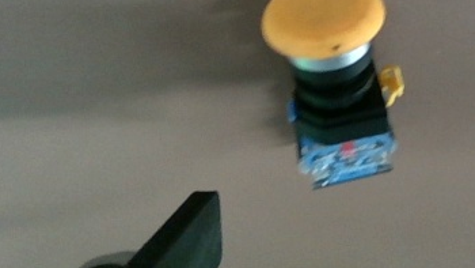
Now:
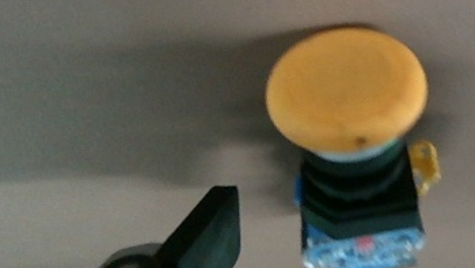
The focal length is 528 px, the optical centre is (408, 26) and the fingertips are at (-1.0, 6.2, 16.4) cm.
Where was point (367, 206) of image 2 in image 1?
[347, 114]
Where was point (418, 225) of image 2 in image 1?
[389, 130]
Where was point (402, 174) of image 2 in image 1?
[372, 86]
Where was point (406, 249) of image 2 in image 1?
[383, 155]
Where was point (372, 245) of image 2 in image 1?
[354, 151]
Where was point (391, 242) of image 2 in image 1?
[370, 148]
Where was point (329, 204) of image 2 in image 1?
[316, 113]
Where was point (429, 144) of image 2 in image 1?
[394, 67]
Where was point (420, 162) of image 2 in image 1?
[387, 81]
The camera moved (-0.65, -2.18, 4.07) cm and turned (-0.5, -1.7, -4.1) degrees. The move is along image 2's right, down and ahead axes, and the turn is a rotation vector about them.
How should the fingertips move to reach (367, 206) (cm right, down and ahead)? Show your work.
In image 1: (347, 114)
Lens distortion: small
Corrected for the turn = (347, 114) rotated by (0.5, 1.7, 4.1) degrees = (357, 105)
Shift in y = 105 − 206 = -101 px
Pixels from centre = 105 − 26 = 79 px
Depth = (focal length × move down − pixels from centre × move ahead) ÷ shift = (528 × (-2.18) − 79 × 4.07) ÷ (-101) = (-1151.04 − 321.53) ÷ (-101) = -1472.57 ÷ (-101) = 14.6 cm
Right of the camera = (x − centre x) × depth ÷ focal length = (367 − 408) × 14.6 ÷ 528 = -1.1 cm
Down from the camera = (y − centre y) × depth ÷ focal length = (206 − 26) × 14.6 ÷ 528 = 5.0 cm
Offset = (right, down, depth) − fingertips = (-1.1, 5.0, 14.6) − (-1.0, 6.2, 16.4) = (-0.1, -1.2, -1.8) cm
Is that point where the fingertips would close? maybe
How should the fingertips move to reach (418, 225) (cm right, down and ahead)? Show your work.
In image 1: (389, 130)
Lens distortion: small
Corrected for the turn = (389, 130) rotated by (0.5, 1.7, 4.1) degrees = (397, 124)
Shift in y = 124 − 225 = -101 px
Pixels from centre = 124 − 26 = 98 px
Depth = (focal length × move down − pixels from centre × move ahead) ÷ shift = (528 × (-2.18) − 98 × 4.07) ÷ (-101) = (-1151.04 − 398.86) ÷ (-101) = -1549.9 ÷ (-101) = 15.3 cm
Right of the camera = (x − centre x) × depth ÷ focal length = (418 − 408) × 15.3 ÷ 528 = 0.3 cm
Down from the camera = (y − centre y) × depth ÷ focal length = (225 − 26) × 15.3 ÷ 528 = 5.8 cm
Offset = (right, down, depth) − fingertips = (0.3, 5.8, 15.3) − (-1.0, 6.2, 16.4) = (1.3, -0.4, -1.1) cm
Is that point where the fingertips would close? yes
